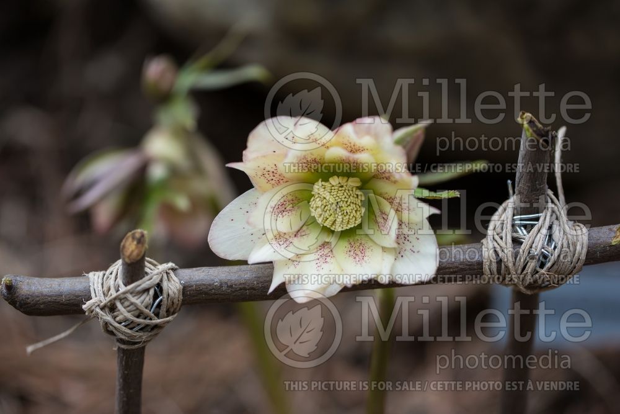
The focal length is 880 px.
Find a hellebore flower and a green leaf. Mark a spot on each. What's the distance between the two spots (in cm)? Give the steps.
Hellebore flower: pixel (328, 208), depth ≈ 26.0 cm
Green leaf: pixel (222, 78), depth ≈ 37.7 cm
Difference across the image ≈ 7.0 cm
Depth difference = 37.7 - 26.0 = 11.7 cm
Total distance = sqrt(difference across the image^2 + depth difference^2) = sqrt(7.0^2 + 11.7^2) = 13.6 cm
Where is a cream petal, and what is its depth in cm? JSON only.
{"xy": [286, 136], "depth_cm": 25.0}
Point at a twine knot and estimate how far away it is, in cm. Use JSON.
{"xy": [537, 243], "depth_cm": 25.8}
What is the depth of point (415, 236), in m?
0.25
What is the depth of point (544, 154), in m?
0.26
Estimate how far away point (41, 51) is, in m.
0.56
